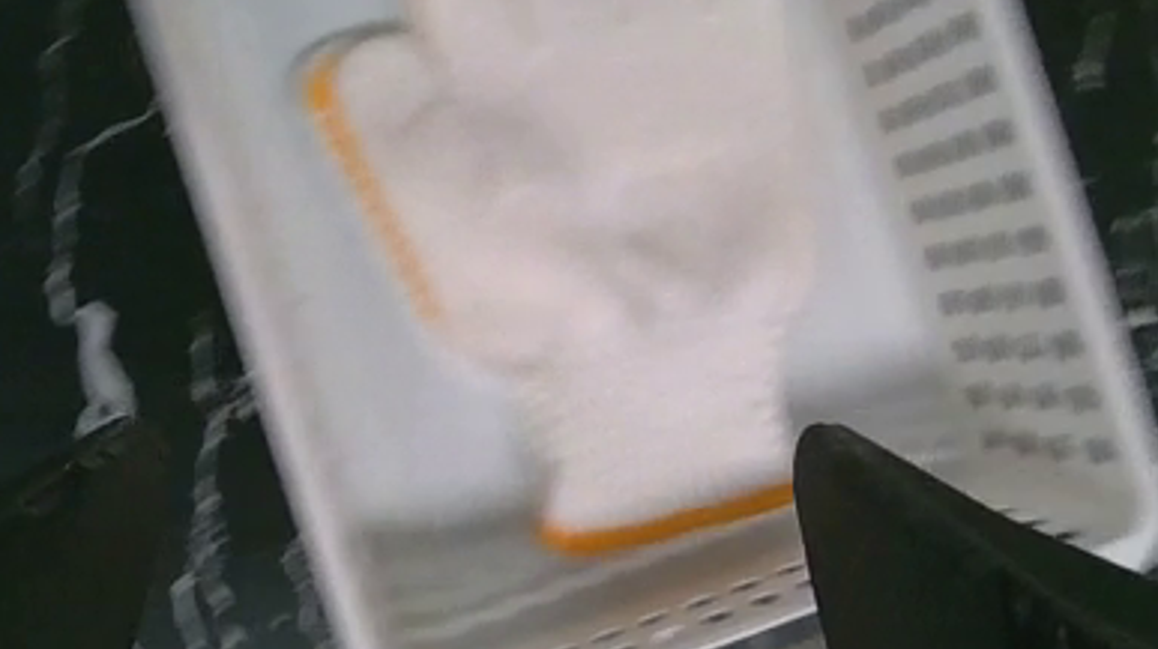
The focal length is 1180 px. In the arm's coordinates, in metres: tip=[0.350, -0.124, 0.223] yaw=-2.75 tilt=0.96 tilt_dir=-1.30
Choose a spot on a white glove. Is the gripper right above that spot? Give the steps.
White glove: pixel (570, 151)
Where the gripper would land: (371, 421)
Offset right in the picture ~ 0.057 m
Offset up in the picture ~ 0.081 m
Picture right, in the arm's axes = (cos(yaw), sin(yaw)) = (cos(-2.75), sin(-2.75)) = (-0.924, -0.382)
Picture up, in the arm's axes = (-sin(yaw), cos(yaw)) = (0.382, -0.924)
Move = offset right * picture right + offset up * picture up = 0.057 * (-0.924, -0.382) + 0.081 * (0.382, -0.924) = (-0.022, -0.097) m
New position = tip + move = (0.350, -0.124) + (-0.022, -0.097) = (0.328, -0.221) m
Distance to move = sqrt((-0.022)**2 + (-0.097)**2) = 0.099 m
Lined up (within 0.02 m)? 0.099 >= 0.02, so no
